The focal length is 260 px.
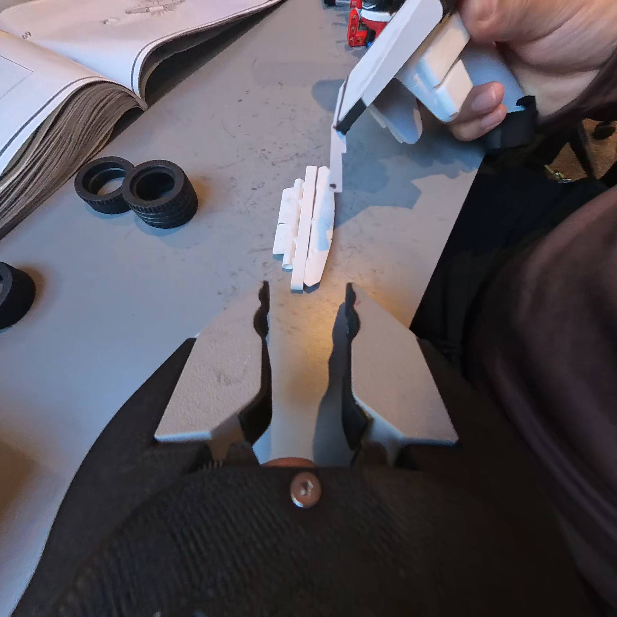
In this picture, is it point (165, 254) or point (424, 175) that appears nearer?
point (165, 254)

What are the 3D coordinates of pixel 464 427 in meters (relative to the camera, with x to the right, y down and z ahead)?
(0.039, 0.030, 0.064)

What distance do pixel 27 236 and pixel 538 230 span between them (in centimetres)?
45.2

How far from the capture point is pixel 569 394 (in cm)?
16.0

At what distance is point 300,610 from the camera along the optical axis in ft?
0.12

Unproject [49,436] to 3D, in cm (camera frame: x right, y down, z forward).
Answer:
(-14.2, 7.0, 14.1)

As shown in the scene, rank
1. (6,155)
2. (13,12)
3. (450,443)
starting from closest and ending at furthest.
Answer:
(450,443) < (6,155) < (13,12)

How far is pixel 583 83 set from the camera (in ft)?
0.55

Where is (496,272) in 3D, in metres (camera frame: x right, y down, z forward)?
(0.195, -0.037, 0.269)

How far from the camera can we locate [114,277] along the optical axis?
17.4cm

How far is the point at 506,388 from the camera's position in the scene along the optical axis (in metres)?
0.20

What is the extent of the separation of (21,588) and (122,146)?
0.28 m

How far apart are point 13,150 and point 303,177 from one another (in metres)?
0.20

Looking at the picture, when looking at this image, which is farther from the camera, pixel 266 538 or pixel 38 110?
pixel 38 110

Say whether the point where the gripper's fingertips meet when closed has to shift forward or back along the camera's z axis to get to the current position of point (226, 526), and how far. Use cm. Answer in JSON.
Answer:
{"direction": "back", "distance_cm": 10.7}

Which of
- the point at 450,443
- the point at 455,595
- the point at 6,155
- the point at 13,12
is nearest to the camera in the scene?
the point at 455,595

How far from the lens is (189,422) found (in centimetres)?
6.5

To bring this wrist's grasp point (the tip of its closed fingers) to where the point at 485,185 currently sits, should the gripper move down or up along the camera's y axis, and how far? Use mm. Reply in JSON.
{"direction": "up", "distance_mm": 130}

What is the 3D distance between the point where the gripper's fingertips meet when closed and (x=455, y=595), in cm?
12.9

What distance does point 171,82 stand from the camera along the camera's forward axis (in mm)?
242

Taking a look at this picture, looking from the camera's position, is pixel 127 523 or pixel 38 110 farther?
pixel 38 110

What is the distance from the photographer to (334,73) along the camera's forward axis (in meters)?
0.25

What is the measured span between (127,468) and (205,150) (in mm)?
232

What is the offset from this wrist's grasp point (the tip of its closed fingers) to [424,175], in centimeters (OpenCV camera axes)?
(9.2, -8.9, 5.1)

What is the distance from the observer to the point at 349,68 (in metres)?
0.25

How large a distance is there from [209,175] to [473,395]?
0.730 ft

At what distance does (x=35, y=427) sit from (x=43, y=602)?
5.98 inches
